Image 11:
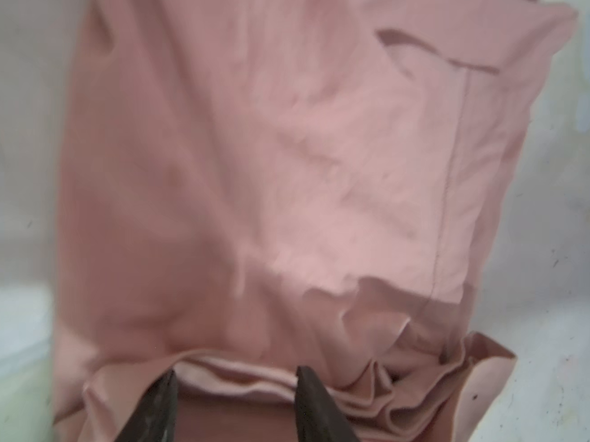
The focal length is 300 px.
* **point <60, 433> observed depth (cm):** 10.3
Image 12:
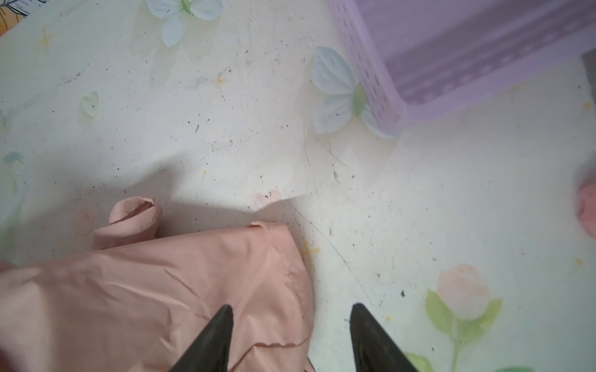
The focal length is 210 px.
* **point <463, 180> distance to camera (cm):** 18.6
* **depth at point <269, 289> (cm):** 22.0
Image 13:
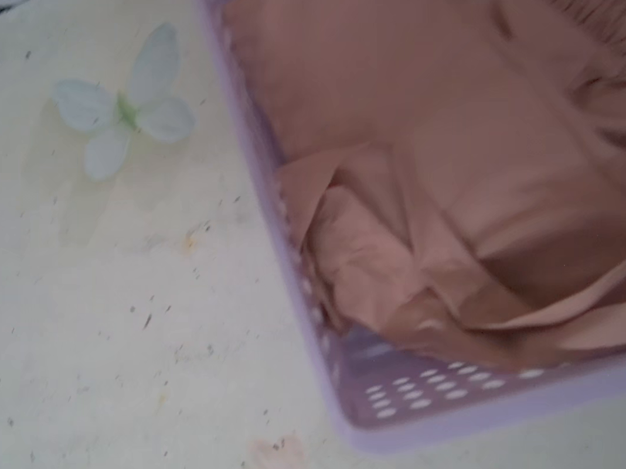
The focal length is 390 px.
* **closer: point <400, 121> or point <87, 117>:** point <400, 121>
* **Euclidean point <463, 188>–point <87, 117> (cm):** 25.1
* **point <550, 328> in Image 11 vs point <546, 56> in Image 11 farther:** point <550, 328> in Image 11
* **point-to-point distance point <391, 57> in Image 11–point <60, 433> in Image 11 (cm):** 20.0
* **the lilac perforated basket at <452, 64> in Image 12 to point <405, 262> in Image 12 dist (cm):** 17.2
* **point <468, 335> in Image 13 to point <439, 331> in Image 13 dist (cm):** 1.2
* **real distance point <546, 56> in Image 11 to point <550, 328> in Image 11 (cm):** 23.1
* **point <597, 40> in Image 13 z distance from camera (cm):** 22.8
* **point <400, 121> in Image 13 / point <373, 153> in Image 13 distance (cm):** 2.1
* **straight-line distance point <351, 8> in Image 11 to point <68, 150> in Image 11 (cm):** 11.8
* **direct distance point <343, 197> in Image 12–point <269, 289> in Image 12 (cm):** 11.8
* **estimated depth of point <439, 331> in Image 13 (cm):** 20.1
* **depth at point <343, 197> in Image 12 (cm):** 21.2
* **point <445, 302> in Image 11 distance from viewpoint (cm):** 19.6
